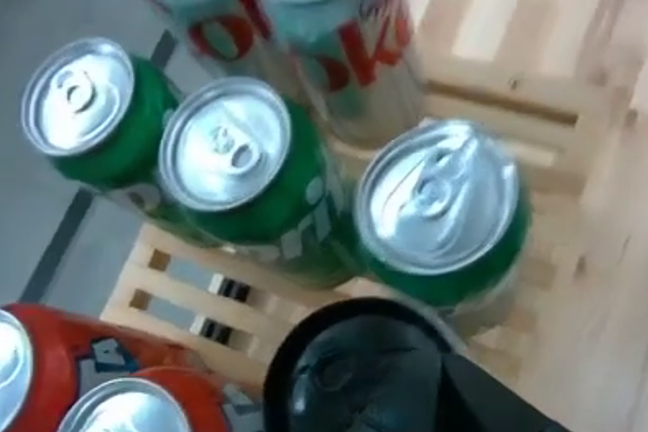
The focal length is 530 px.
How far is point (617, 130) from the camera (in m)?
0.47
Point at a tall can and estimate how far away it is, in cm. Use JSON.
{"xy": [441, 196], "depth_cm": 17.5}
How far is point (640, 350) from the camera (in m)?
0.42
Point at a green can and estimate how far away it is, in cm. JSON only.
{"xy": [101, 96], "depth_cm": 21.9}
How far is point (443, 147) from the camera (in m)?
0.18
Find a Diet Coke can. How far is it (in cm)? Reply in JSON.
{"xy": [211, 13], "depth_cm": 24.5}
